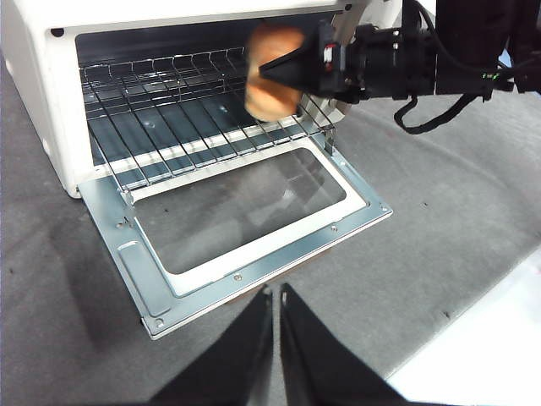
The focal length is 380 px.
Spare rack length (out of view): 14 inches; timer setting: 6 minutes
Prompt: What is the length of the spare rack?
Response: 14 inches

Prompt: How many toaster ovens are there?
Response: One

Prompt: Distance from the bread @ (274, 99) to point (452, 144), in cm? Return JSON.
Response: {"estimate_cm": 36.1}

Prompt: Estimate how far from the lens the bread @ (274, 99) is. (Unit: cm) Return JSON.
Response: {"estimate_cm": 41.8}

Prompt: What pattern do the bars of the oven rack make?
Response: The thin metal bars make a pattern of parallel lines.

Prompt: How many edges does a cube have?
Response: A cube has twelve edges.

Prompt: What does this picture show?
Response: A black robot gripper holds a blurry orange-brown item at the open front of a white toaster oven on a dark grey surface.

